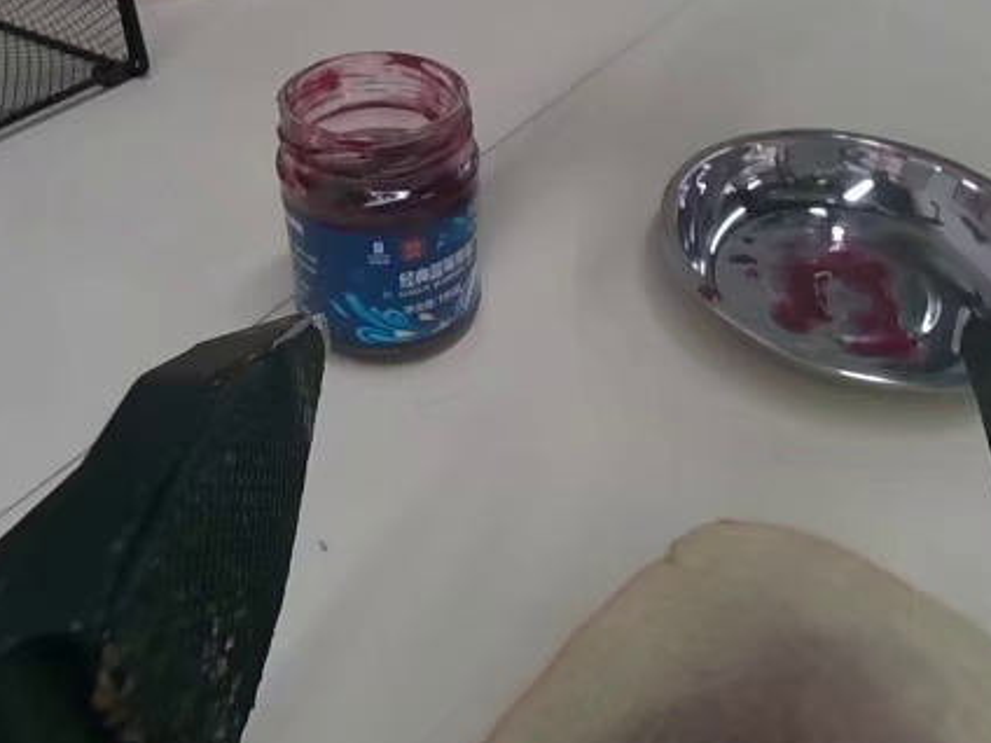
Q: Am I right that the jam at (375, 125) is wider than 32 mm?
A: Yes
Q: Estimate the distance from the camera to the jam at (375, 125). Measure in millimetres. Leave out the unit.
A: 259
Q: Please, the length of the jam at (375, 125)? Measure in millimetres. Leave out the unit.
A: 89
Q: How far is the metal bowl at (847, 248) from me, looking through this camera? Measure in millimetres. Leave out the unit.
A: 339
